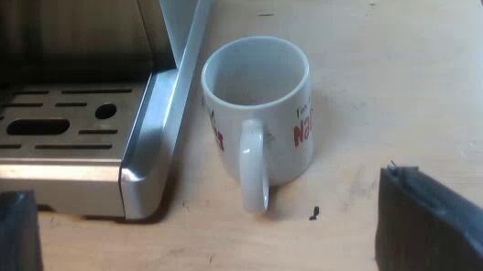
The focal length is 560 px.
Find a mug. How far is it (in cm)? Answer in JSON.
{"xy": [257, 110], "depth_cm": 39.5}
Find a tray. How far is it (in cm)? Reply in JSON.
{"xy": [34, 110], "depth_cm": 49.0}
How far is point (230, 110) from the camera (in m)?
0.401
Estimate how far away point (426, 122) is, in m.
0.481
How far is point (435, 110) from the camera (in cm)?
48.8
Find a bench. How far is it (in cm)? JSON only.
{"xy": [373, 27], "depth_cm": 58.3}
